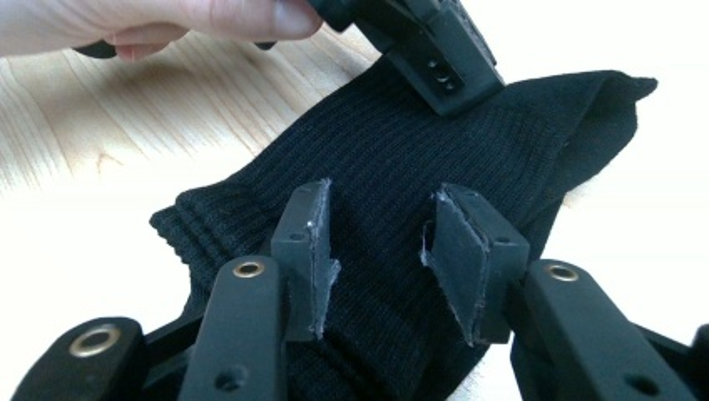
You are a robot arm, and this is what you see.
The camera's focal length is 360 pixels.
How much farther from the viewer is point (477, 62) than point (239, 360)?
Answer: About 6.2 cm.
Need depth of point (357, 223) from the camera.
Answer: About 10.4 cm.
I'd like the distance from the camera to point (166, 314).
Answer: About 10.7 cm.
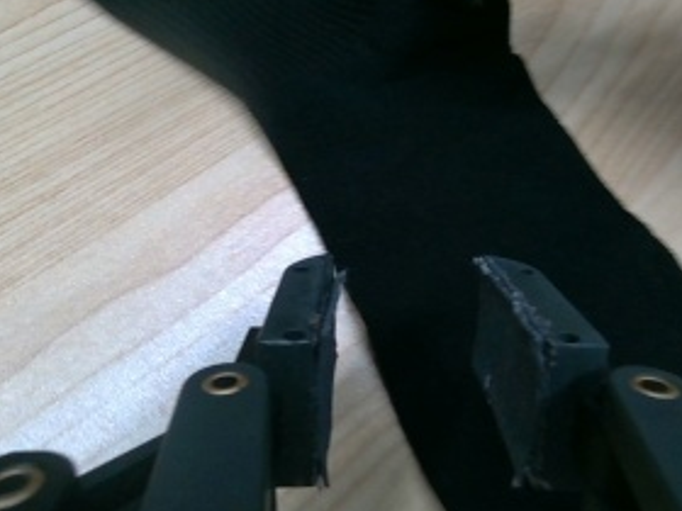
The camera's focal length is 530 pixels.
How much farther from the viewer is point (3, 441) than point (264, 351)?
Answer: About 3.4 cm.
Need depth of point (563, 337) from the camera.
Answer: About 7.1 cm.
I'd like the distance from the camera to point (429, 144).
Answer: About 15.1 cm.
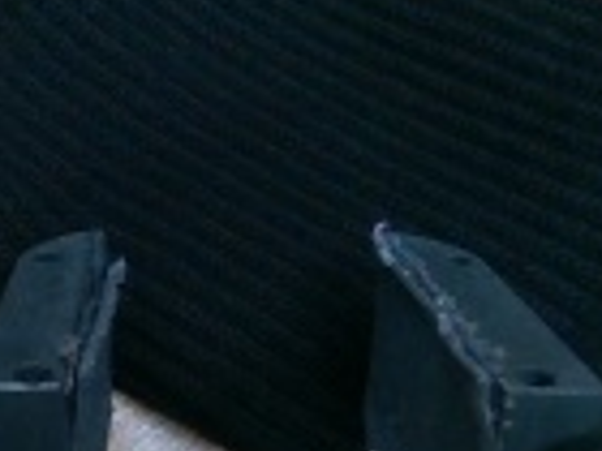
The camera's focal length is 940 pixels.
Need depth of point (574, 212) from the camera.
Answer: About 11.2 cm.
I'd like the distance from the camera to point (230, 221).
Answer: About 10.2 cm.
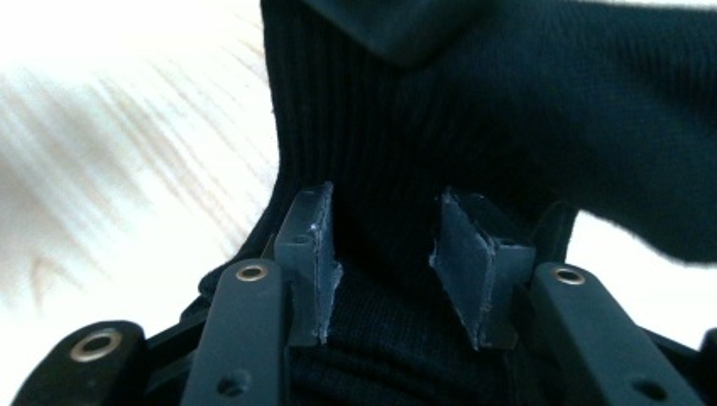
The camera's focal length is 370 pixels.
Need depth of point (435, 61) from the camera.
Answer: About 7.3 cm.
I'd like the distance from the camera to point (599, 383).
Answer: About 4.4 cm.
